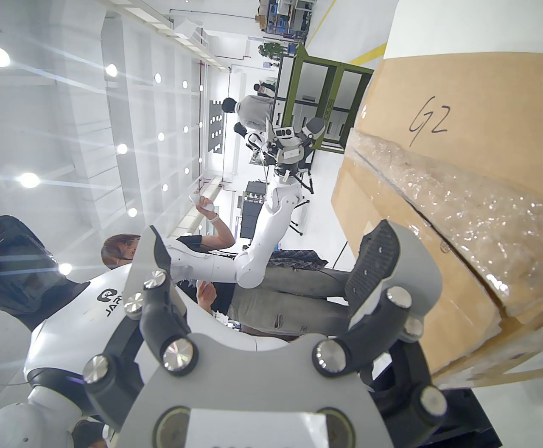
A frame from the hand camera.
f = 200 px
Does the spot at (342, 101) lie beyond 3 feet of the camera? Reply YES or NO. YES
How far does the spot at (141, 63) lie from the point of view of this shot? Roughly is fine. Maybe 15 feet.
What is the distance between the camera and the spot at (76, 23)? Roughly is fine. The depth is 11 feet.
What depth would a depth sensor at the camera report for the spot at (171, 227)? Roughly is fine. 21 feet, roughly.
